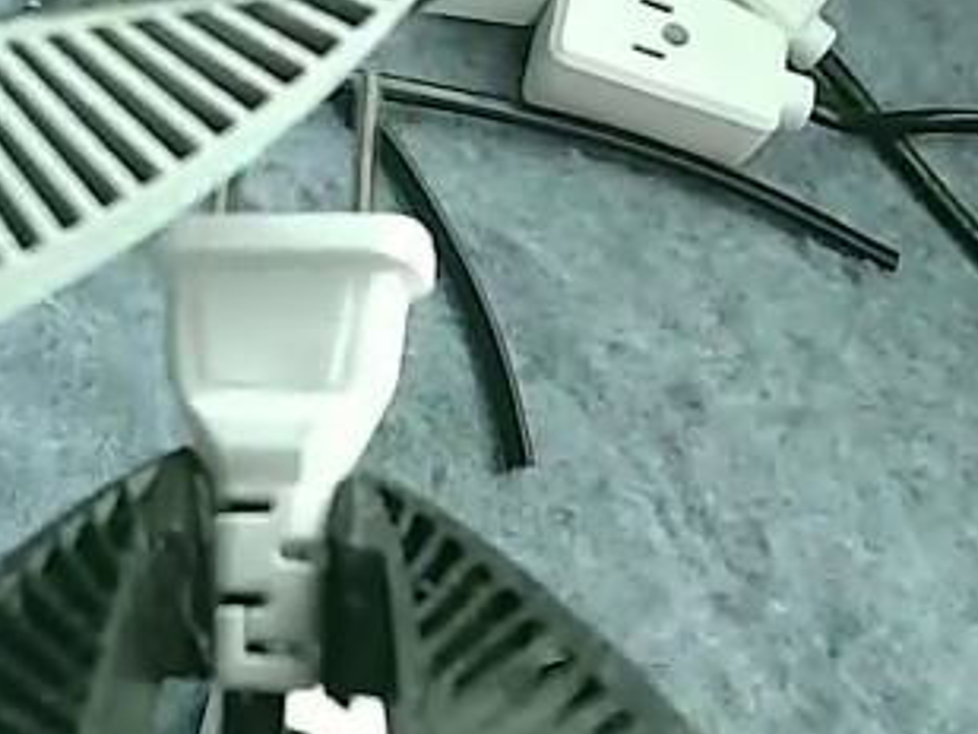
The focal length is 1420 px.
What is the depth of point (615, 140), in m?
0.283
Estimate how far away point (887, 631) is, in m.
0.256
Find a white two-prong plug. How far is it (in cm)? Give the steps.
Location: (289, 308)
Edges: (298, 217), (308, 685)
Size in the image = √((308 − 298)² + (685 − 217)²) = 468 px
Actual size ≈ 3.7 cm
Depth = focal length × actual size ÷ size in the image = 1420 × 3.7 ÷ 468 = 11.2 cm
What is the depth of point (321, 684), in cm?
11.2
